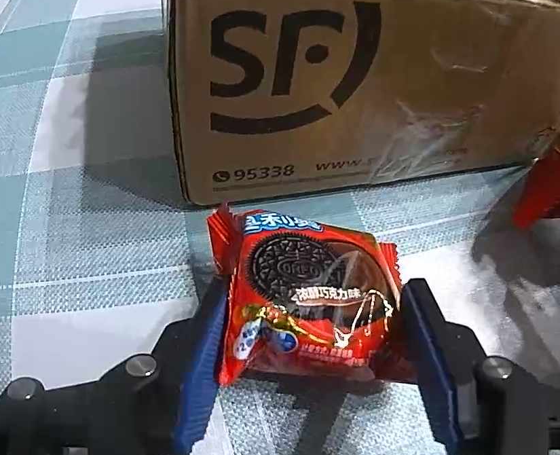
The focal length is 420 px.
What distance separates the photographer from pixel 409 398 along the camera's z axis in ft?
0.620

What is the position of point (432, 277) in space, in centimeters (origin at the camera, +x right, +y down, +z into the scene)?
(8.6, 3.0, 22.7)

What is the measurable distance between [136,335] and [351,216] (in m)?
0.138

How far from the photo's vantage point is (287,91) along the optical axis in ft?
0.576

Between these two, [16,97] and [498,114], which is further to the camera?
[16,97]

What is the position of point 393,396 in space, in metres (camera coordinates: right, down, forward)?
(0.054, 0.085, 0.189)

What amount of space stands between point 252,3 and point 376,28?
5.4 cm

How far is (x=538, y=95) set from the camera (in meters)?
0.213

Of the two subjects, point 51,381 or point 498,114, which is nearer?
point 51,381

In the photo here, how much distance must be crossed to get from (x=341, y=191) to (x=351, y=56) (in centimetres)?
10.4

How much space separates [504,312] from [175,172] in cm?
21.5

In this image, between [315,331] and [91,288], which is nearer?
[315,331]

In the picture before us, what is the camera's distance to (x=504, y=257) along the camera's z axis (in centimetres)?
23.6

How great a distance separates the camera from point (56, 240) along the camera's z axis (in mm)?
220

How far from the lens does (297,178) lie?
235mm

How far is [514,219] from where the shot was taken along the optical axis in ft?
0.753

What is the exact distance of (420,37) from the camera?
16.2 cm
